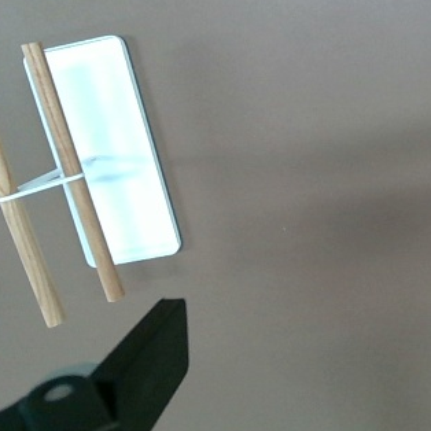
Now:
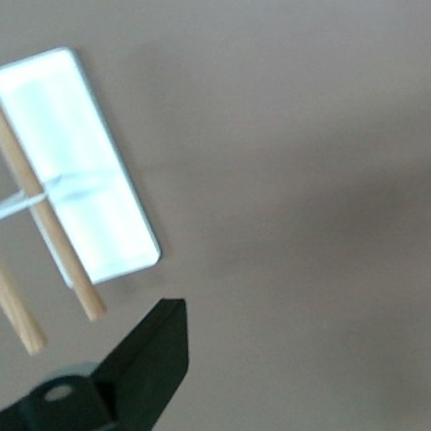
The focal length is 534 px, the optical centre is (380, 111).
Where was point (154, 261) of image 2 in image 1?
[174, 251]
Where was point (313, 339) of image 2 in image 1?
[319, 349]
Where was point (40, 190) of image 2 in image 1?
[79, 169]
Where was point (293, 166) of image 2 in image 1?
[320, 175]
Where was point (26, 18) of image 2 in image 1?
[84, 3]
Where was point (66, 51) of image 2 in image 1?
[117, 39]
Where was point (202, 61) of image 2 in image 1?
[245, 62]
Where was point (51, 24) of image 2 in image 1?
[107, 11]
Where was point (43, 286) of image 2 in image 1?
[66, 262]
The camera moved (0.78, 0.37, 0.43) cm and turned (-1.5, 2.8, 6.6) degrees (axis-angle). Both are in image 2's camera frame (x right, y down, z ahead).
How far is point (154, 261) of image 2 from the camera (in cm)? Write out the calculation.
Match in image 1: (174, 251)
Lens distortion: small
With the camera's turn undone = (174, 251) rotated by (1.5, -2.8, -6.6) degrees = (162, 263)
Disparity in x = 162 - 154 = 8 px, too small to triangulate
Depth: about 56.8 cm
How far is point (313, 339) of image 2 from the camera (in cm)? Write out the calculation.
Match in image 1: (319, 349)
Lens distortion: small
With the camera's turn undone = (319, 349) rotated by (1.5, -2.8, -6.6) degrees = (320, 341)
Disparity in x = 320 - 313 = 7 px, too small to triangulate
Depth: about 59.7 cm
